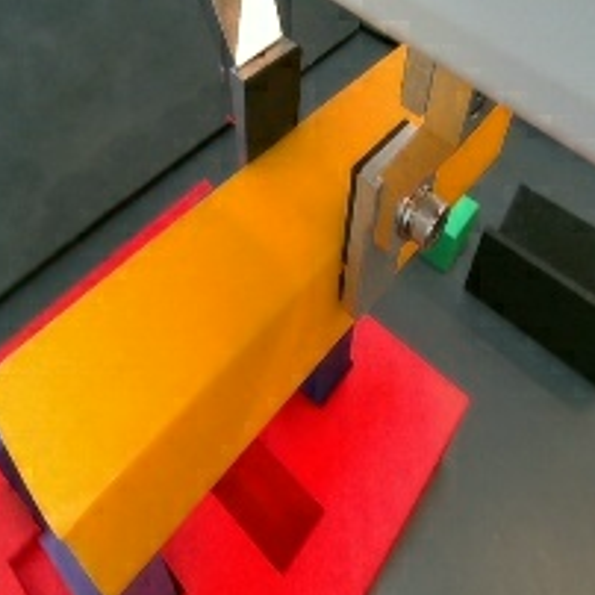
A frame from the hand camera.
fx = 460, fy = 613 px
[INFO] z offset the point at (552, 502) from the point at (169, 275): 7.2 inches.
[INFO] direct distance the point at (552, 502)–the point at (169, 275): 11.4 inches.
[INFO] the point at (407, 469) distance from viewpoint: 9.8 inches.
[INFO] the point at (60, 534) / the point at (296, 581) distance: 6.2 inches.
